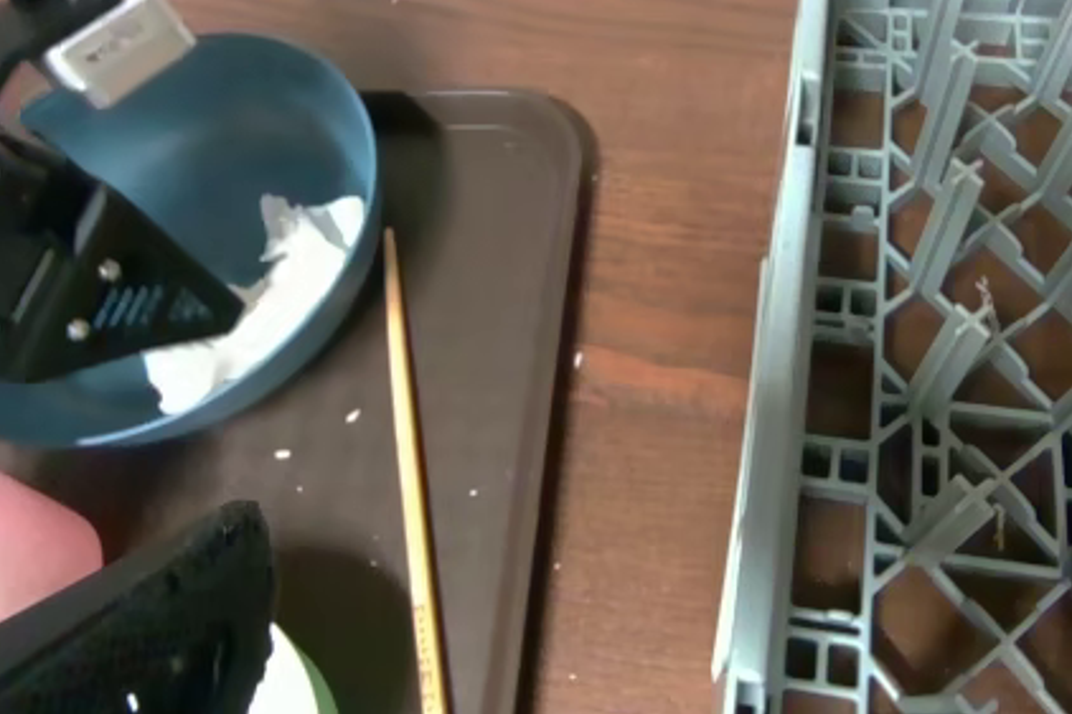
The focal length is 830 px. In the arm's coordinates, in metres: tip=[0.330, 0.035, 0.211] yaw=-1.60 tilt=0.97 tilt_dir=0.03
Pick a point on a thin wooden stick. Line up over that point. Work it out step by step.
Thin wooden stick: pixel (407, 435)
Where the gripper would land: (711, 671)
Error right in the image ≈ -0.125 m
Error up in the image ≈ 0.094 m
Image right, in the arm's axes = (cos(yaw), sin(yaw)) = (cos(-1.60), sin(-1.60)) = (-0.029, -1.000)
Image up, in the arm's axes = (-sin(yaw), cos(yaw)) = (1.000, -0.029)
Move = error right * image right + error up * image up = -0.125 * (-0.029, -1.000) + 0.094 * (1.000, -0.029) = (0.098, 0.122) m
Target = tip + move = (0.330, 0.035) + (0.098, 0.122) = (0.428, 0.157) m
Distance to move = sqrt(0.098^2 + 0.122^2) = 0.156 m
Already lined up (within 0.02 m)? 0.156 >= 0.02, so no
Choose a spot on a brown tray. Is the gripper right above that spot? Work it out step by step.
Brown tray: pixel (481, 148)
Where the gripper would land: (711, 671)
Error right in the image ≈ -0.111 m
Error up in the image ≈ 0.240 m
Image right, in the arm's axes = (cos(yaw), sin(yaw)) = (cos(-1.60), sin(-1.60)) = (-0.029, -1.000)
Image up, in the arm's axes = (-sin(yaw), cos(yaw)) = (1.000, -0.029)
Move = error right * image right + error up * image up = -0.111 * (-0.029, -1.000) + 0.240 * (1.000, -0.029) = (0.243, 0.104) m
Target = tip + move = (0.330, 0.035) + (0.243, 0.104) = (0.573, 0.139) m
Distance to move = sqrt(0.243^2 + 0.104^2) = 0.264 m
Lined up (within 0.02 m)? 0.264 >= 0.02, so no
